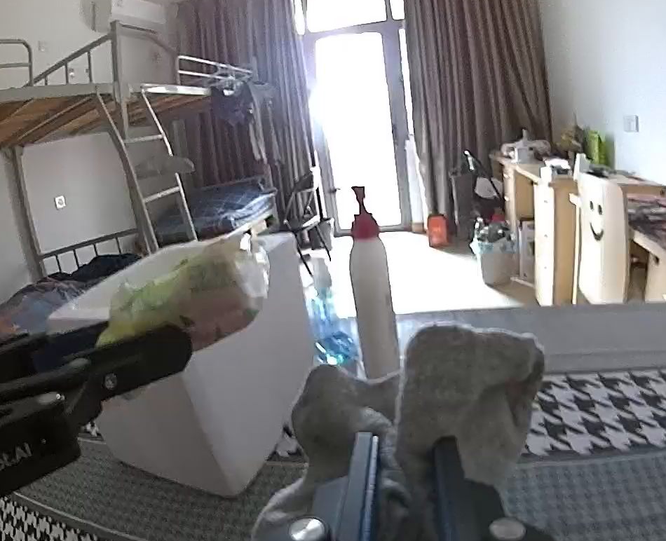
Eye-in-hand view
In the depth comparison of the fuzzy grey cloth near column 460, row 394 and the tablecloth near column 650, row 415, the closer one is the fuzzy grey cloth.
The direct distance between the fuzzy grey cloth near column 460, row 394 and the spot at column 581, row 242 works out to 1.36 m.
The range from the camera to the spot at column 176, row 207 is 3.57 m.
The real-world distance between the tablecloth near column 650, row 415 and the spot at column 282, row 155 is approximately 3.77 m.
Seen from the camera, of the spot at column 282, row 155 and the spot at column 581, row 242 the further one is the spot at column 282, row 155.
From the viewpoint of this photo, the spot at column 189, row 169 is 2.05 m away.
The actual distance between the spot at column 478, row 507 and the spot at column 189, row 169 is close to 2.19 m.
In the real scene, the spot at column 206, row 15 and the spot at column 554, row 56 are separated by 3.14 m, point to point.
